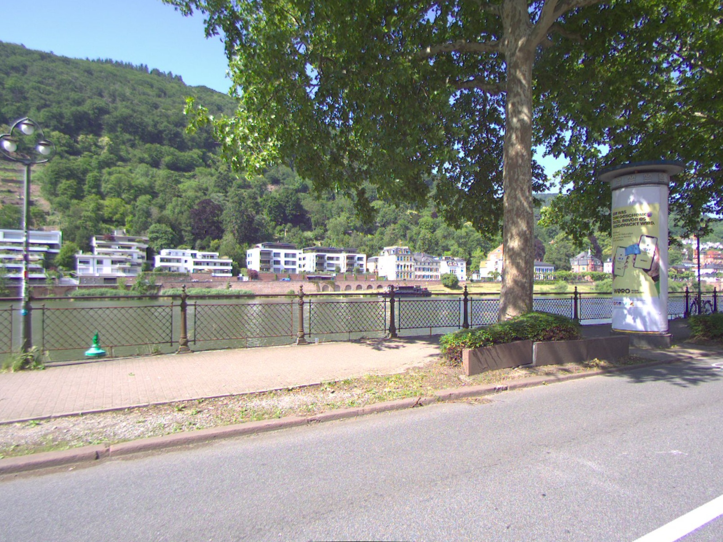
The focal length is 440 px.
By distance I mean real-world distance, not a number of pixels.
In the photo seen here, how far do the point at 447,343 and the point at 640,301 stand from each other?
6.28m

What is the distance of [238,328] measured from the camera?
9380 mm

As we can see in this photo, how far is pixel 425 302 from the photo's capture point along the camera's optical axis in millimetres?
11940

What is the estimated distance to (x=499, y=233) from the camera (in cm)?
909

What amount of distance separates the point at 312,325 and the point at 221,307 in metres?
2.10

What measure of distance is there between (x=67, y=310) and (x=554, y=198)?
2067 centimetres

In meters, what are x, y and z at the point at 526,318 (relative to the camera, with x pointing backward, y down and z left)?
(-7.96, 0.83, -2.96)

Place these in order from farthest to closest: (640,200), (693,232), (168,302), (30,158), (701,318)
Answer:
(693,232) → (701,318) → (640,200) → (168,302) → (30,158)

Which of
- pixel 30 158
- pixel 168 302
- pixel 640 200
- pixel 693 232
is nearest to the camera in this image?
pixel 30 158

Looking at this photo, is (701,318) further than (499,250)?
Yes

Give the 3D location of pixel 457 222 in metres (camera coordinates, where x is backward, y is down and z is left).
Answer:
(-18.16, -1.89, -3.91)

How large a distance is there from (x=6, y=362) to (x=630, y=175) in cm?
1328

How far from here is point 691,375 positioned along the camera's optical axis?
24.3ft

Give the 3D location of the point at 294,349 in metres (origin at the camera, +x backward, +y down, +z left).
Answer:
(-8.98, 1.52, 1.35)

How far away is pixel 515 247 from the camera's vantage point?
8.86 m

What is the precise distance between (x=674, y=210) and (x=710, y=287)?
3.83 meters

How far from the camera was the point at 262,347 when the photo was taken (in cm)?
918

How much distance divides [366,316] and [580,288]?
8602 mm

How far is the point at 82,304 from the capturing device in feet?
26.3

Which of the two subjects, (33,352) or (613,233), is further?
(613,233)

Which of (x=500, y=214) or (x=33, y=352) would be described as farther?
(x=500, y=214)

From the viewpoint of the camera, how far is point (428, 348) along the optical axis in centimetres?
905

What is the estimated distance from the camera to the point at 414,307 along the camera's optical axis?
38.8ft
